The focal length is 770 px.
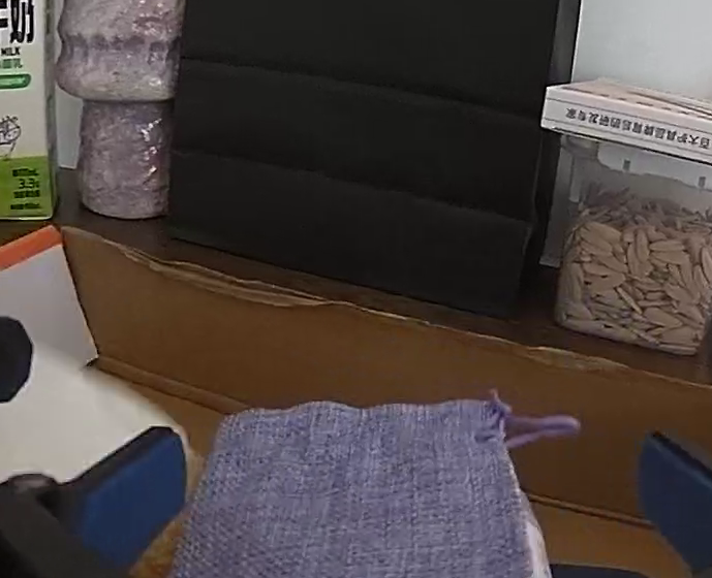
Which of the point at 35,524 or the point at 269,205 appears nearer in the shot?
the point at 35,524

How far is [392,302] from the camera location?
47.9cm

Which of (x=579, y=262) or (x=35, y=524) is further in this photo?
(x=579, y=262)

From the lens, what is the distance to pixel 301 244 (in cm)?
50.6

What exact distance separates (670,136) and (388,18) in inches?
7.29

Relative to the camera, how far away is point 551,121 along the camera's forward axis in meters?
0.36

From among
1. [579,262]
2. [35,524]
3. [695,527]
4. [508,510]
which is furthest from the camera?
[579,262]

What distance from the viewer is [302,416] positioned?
0.23m

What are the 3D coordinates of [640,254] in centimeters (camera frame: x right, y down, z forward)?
(16.1, -1.9, 41.7)

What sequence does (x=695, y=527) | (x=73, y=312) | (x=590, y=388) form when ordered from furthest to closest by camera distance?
(x=73, y=312) > (x=590, y=388) > (x=695, y=527)

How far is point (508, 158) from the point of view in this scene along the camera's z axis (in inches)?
17.01

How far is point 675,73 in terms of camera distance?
0.48m

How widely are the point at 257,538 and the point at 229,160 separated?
1.183 feet

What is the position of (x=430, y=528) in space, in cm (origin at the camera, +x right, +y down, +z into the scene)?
(1.7, 5.7, 17.6)

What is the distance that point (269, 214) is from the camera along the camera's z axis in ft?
1.67

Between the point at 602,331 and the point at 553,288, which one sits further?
the point at 553,288

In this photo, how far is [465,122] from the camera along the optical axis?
17.18 inches

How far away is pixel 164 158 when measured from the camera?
0.56 m

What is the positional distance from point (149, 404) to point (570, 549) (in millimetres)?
194

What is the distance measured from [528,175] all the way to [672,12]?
17.5 centimetres

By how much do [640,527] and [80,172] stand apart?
0.48m

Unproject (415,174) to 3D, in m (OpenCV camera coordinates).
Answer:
(0.036, -0.069, 0.460)

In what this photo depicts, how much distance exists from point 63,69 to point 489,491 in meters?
0.47
